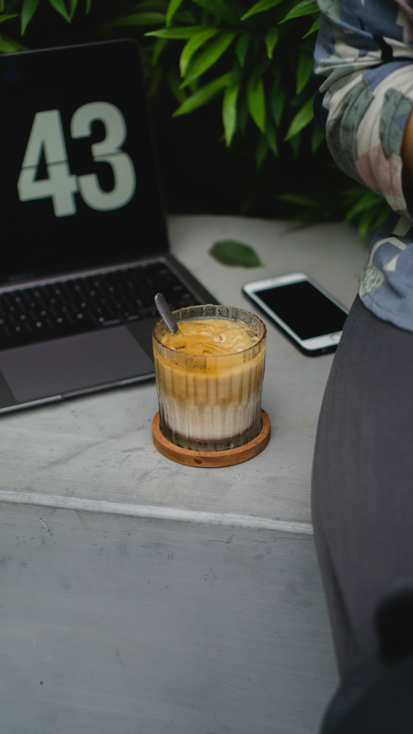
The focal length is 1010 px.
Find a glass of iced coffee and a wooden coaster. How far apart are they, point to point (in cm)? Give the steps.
Glass of iced coffee: pixel (210, 377), depth ~ 74.4 cm
Wooden coaster: pixel (211, 456), depth ~ 77.8 cm
Difference across the image ~ 6.1 cm
Depth difference = 77.8 - 74.4 = 3.4 cm
Straight-line distance = sqrt(difference across the image**2 + depth difference**2) = sqrt(6.1**2 + 3.4**2) = 7.0 cm
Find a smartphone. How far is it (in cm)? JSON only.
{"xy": [300, 310], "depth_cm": 94.3}
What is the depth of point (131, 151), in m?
1.02
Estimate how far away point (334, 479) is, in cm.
66.3
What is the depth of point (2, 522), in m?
0.77
